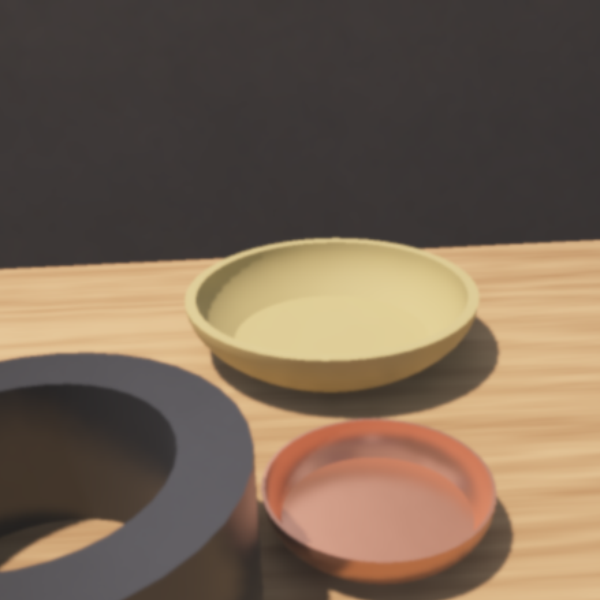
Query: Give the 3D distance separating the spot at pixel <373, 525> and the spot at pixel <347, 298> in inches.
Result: Roughly 6.2 inches.
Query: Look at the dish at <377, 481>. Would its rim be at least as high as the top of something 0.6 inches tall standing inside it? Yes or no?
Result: No.
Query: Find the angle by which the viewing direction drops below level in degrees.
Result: Roughly 25°.
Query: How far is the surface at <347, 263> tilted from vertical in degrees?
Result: Roughly 31°.
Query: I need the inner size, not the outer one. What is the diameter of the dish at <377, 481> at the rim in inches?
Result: Roughly 2.6 inches.
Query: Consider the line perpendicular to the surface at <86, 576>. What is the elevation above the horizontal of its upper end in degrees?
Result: Roughly 90°.
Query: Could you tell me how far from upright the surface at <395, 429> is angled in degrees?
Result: Roughly 9°.
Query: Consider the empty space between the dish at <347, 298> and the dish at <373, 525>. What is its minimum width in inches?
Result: Roughly 0.9 inches.
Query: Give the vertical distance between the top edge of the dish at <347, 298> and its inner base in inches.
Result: Roughly 0.8 inches.
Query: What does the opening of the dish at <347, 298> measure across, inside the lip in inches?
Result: Roughly 4.3 inches.
